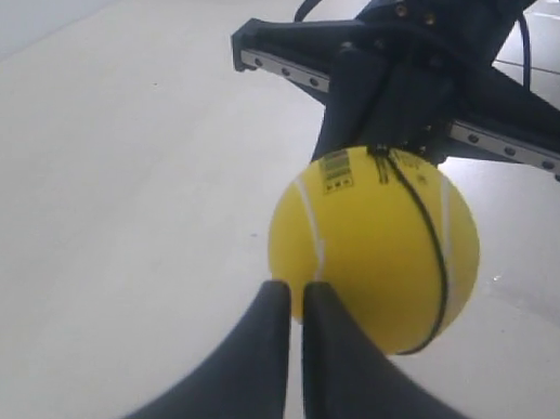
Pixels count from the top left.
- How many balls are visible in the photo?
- One
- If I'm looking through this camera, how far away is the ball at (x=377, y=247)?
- 13.6 centimeters.
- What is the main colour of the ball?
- Yellow
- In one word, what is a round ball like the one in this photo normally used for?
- Playing
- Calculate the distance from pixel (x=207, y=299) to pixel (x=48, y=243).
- 12.8 centimeters.
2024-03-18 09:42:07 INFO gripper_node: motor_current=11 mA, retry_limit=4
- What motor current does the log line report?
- The log line reports a motor current of 11 mA.
